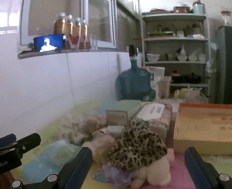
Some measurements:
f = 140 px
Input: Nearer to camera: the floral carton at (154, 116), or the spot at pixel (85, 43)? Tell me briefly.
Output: The nearer one is the floral carton at (154, 116).
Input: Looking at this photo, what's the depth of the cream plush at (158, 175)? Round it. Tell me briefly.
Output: 17 cm from the camera.
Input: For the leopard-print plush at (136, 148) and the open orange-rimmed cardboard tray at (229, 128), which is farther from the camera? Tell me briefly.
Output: The open orange-rimmed cardboard tray, by depth.
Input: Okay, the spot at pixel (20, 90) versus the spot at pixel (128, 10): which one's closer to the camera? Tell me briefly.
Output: That would be the spot at pixel (20, 90).
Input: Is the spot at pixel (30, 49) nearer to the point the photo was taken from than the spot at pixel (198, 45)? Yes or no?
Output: Yes
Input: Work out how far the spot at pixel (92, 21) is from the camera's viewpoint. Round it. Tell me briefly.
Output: I'd estimate 98 cm.
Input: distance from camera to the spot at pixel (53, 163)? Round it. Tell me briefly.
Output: About 26 cm from the camera.
